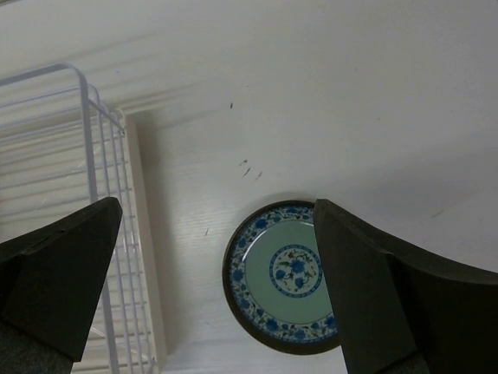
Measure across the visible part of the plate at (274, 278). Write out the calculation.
Real size: about 14.5 cm
Edge pixels: (261, 208), (288, 352)
Size in pixels = sqrt((288 - 261)^2 + (352 - 208)^2) = 147 px
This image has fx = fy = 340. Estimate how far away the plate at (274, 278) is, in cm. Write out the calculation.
Distance from the camera = focal length * real size / size in pixels = 340 * 14.5 / 147 = 33.5 cm
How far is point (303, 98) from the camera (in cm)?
37.8
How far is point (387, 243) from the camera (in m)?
0.093
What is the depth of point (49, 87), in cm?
43.5
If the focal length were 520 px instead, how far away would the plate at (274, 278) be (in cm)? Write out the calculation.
Distance from the camera = focal length * real size / size in pixels = 520 * 14.5 / 147 = 51.3 cm
